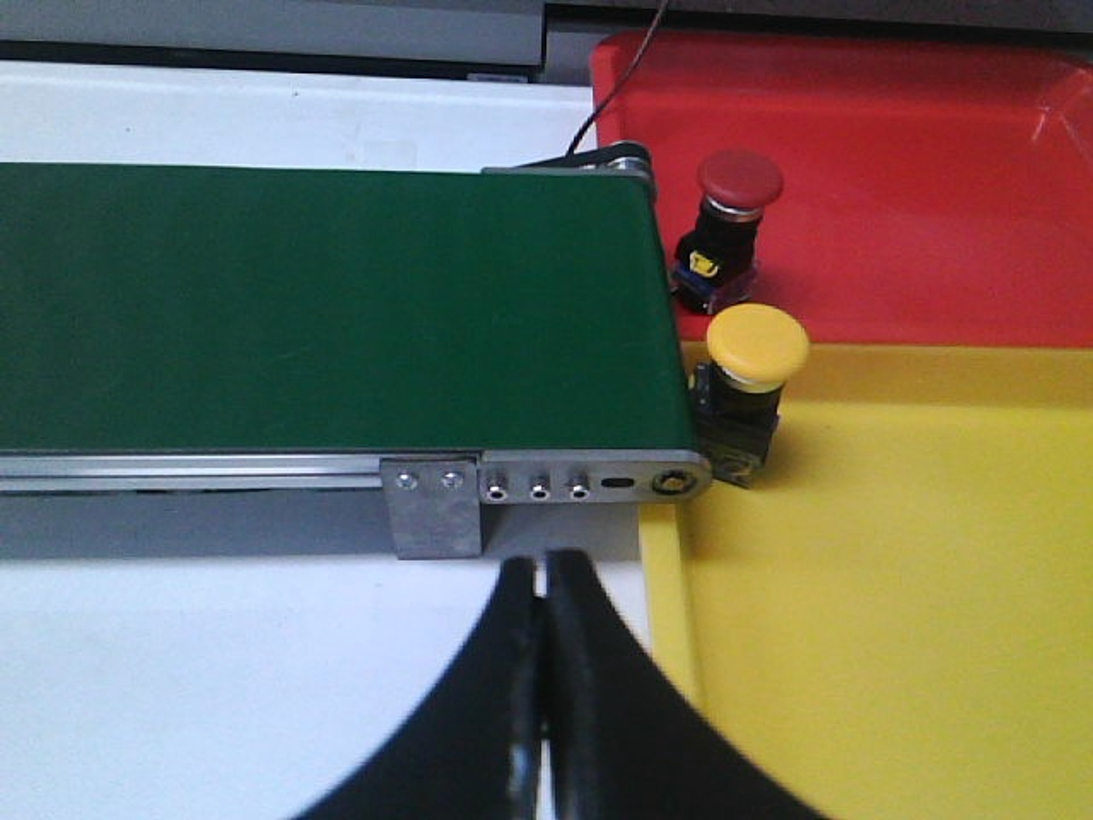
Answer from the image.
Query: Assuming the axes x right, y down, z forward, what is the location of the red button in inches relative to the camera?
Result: 3.4, -3.7, 14.6
